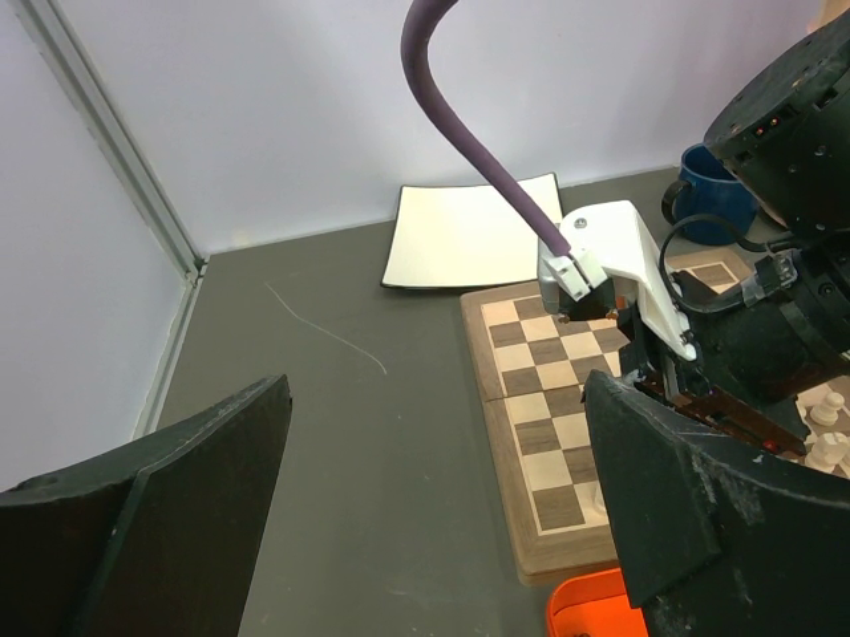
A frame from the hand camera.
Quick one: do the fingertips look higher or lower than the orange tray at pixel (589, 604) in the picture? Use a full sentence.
In the picture, the fingertips appear higher than the orange tray at pixel (589, 604).
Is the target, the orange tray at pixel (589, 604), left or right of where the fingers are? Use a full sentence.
The lateral correction needed for the orange tray is to the right.
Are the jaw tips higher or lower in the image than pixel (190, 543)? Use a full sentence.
The jaw tips are higher in the image.
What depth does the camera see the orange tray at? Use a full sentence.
From the look of it, the orange tray is 339 mm from the camera.
